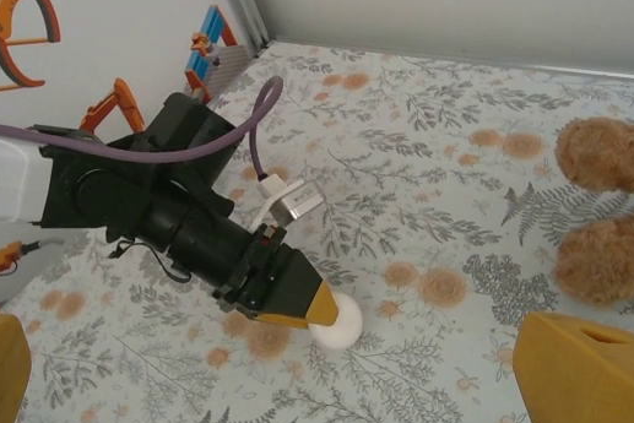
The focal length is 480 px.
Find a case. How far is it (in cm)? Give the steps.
Pixel: (340, 325)
Edge pixels: (322, 346), (355, 301)
Span in the image = √((355 - 322)² + (346 - 301)²) = 56 px
True span ≈ 4.9 cm
Distance = focal length × true span / span in the image = 480 × 4.9 / 56 = 42.0 cm
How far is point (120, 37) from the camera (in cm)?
76.7
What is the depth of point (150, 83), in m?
0.828
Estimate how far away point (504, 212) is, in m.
0.478
